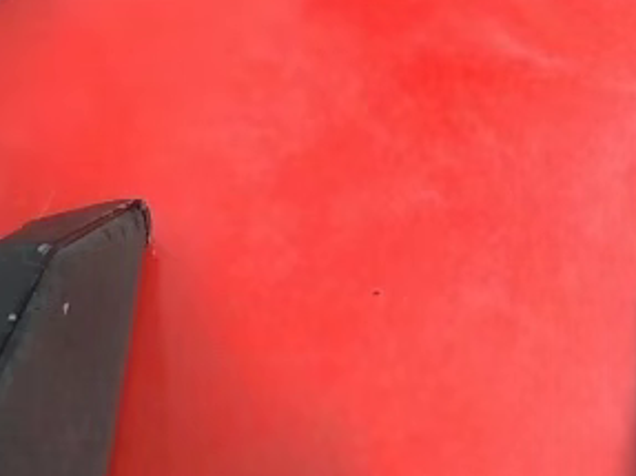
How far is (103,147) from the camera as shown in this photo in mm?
115

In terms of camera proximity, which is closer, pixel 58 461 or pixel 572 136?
pixel 58 461

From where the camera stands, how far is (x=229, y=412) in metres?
0.098

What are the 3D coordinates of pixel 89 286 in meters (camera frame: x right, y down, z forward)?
(-0.022, 0.004, 0.087)

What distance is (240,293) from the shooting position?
0.104 metres

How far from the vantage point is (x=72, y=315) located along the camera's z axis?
0.263ft

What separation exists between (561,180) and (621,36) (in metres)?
0.027

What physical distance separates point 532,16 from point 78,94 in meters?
0.064

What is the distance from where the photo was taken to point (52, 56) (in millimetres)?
124

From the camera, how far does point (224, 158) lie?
0.371ft

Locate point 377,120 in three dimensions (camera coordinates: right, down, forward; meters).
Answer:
(0.008, -0.016, 0.115)

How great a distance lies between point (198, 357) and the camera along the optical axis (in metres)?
0.101

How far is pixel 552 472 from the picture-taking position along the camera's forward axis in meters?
0.093

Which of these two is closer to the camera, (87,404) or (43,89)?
(87,404)

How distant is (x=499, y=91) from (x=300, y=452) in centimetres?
5.4

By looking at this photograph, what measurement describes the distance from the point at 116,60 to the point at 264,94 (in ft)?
0.073

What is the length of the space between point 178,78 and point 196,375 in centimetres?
4.3

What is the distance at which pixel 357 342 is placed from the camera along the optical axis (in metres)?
0.100

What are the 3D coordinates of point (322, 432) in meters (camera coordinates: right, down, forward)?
(0.001, 0.021, 0.097)

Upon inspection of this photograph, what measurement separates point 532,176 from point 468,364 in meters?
0.027

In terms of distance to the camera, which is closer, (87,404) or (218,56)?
(87,404)
